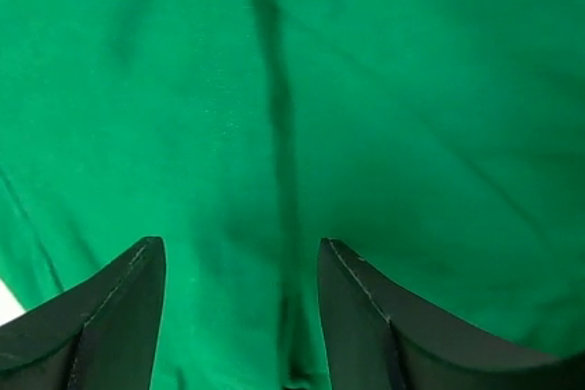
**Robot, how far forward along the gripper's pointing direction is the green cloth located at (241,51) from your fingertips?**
3.5 cm in the pointing direction.

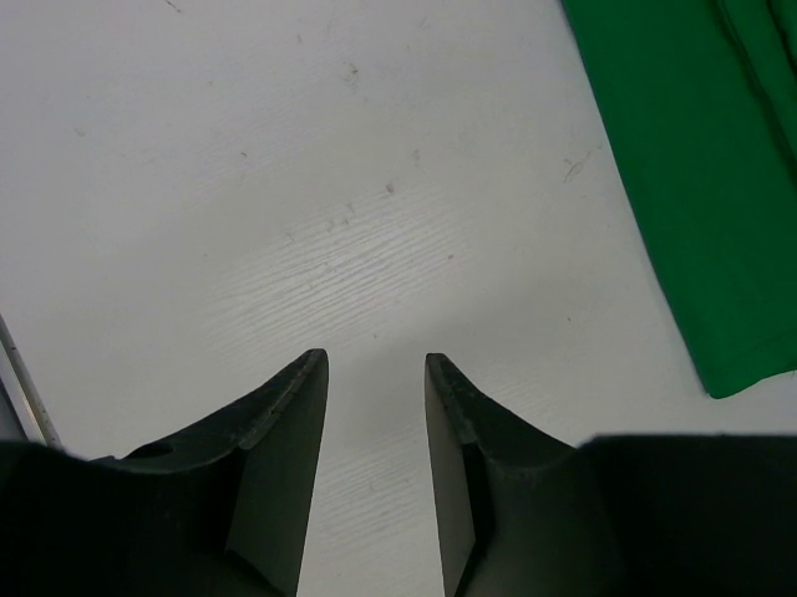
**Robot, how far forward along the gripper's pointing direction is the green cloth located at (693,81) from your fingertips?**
25.5 cm in the pointing direction.

